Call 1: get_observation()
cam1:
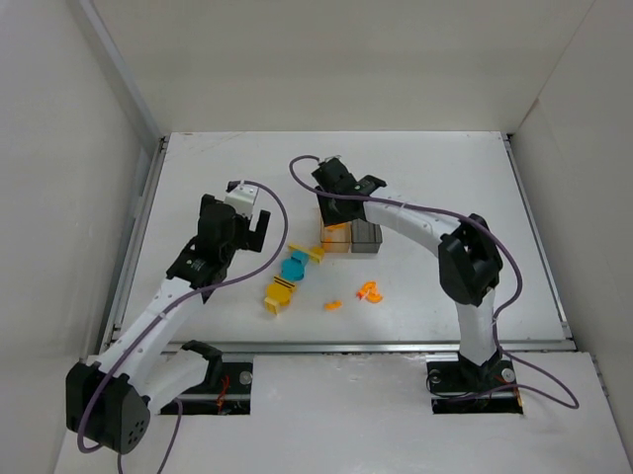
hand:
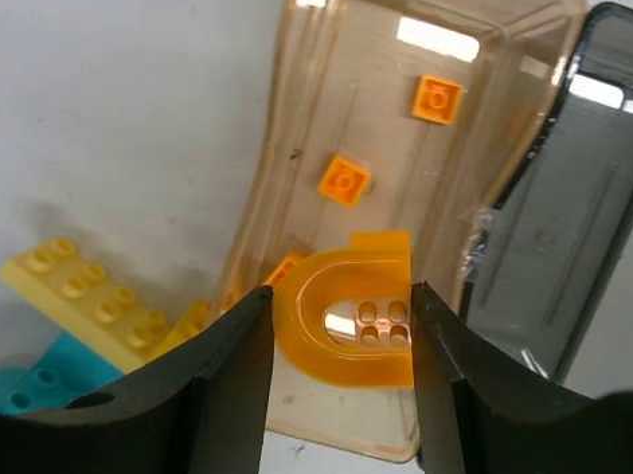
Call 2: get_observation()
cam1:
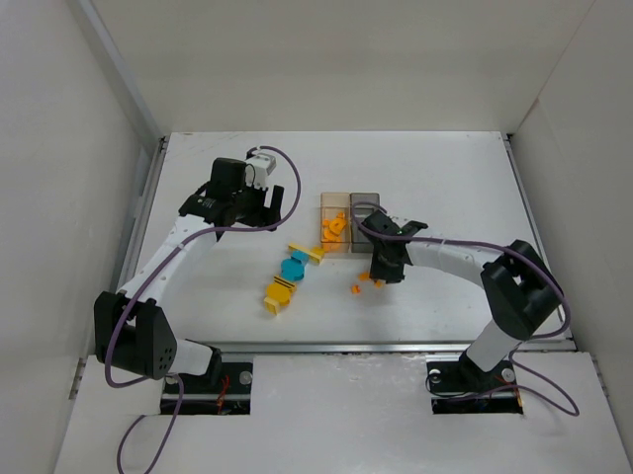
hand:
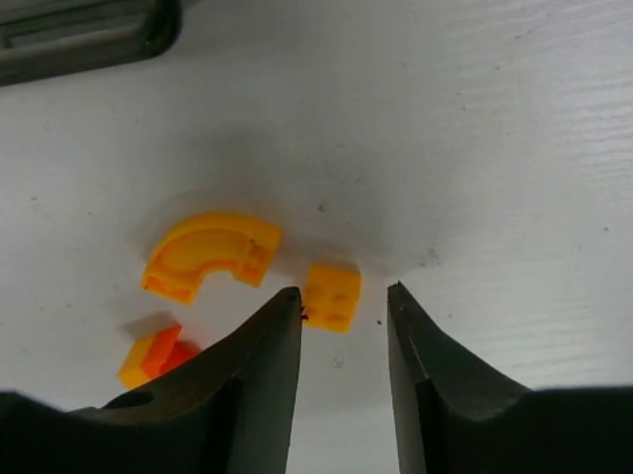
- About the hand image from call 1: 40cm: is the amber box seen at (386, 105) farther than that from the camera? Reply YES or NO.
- NO
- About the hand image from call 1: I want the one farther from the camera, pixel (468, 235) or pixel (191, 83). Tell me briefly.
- Farther: pixel (191, 83)
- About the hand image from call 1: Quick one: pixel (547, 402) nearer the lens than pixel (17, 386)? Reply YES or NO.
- YES
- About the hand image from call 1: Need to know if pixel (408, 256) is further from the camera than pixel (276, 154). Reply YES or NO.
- NO
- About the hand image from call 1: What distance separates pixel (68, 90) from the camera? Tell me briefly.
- Roughly 22.0cm.
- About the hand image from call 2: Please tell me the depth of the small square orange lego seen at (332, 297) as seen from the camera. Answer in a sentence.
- Its depth is about 15.7cm.
